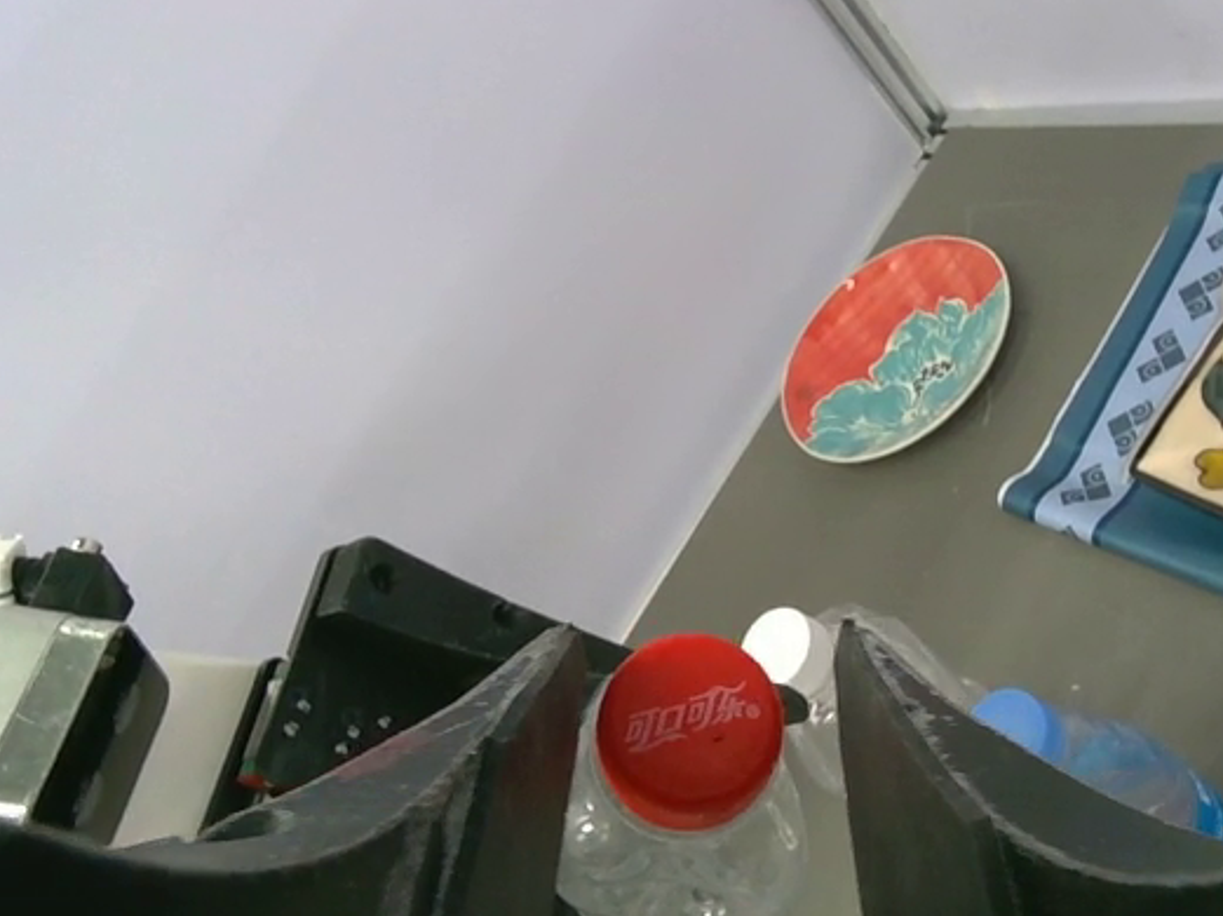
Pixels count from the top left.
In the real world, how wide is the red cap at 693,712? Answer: around 28 millimetres
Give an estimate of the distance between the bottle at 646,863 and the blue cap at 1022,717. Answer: around 191 millimetres
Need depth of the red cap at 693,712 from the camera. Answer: around 140 millimetres
